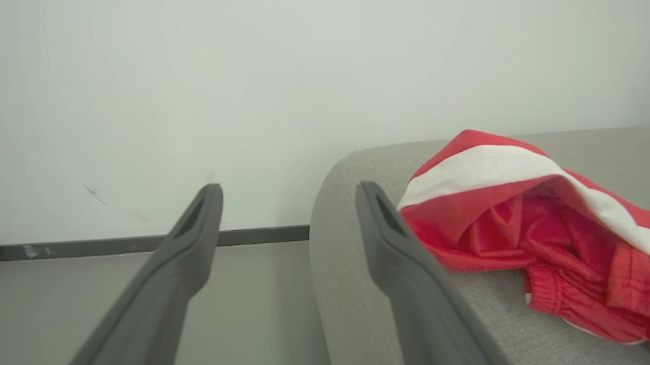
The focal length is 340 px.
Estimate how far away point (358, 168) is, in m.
0.485
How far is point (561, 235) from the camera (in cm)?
23.8
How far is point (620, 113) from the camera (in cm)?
72.7
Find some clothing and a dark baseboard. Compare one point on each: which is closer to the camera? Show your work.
Clothing: at (503, 212), depth ≈ 23.4 cm
Dark baseboard: at (279, 234), depth ≈ 89.6 cm
Compare the depths: 23.4 < 89.6
Closer: clothing
